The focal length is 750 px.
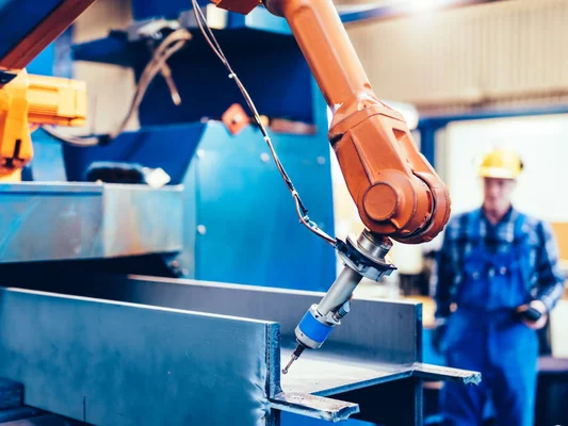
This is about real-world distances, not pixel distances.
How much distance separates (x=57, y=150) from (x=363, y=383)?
4.27ft

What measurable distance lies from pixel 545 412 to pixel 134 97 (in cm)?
219

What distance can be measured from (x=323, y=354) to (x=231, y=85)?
4.65ft

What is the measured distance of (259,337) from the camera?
1.07 m

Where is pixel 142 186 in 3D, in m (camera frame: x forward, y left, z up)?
(1.76, 0.33, 0.06)

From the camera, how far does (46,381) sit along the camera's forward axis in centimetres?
141

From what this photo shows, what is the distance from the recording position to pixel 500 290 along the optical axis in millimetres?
2835

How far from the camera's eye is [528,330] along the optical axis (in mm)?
2833

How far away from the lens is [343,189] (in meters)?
5.09

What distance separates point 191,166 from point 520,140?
2.99 metres

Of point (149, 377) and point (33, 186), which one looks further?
point (33, 186)

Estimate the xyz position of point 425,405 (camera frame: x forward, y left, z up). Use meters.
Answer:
(3.41, -0.65, -0.88)

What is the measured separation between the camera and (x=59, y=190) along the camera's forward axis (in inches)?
62.2

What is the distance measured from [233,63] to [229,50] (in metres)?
0.07

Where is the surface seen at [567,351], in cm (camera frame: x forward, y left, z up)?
(381, -146, -71)

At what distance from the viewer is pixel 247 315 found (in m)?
1.60

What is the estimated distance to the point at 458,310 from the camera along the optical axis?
2944 millimetres

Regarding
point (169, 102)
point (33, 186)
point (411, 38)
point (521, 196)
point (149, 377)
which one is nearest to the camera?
point (149, 377)

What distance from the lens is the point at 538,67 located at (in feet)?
16.8

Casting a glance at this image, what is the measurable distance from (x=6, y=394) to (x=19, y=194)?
0.39 meters

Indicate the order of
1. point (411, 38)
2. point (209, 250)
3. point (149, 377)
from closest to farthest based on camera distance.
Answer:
point (149, 377) < point (209, 250) < point (411, 38)

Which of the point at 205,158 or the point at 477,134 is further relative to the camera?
the point at 477,134

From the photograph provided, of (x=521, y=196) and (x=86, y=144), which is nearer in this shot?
(x=86, y=144)
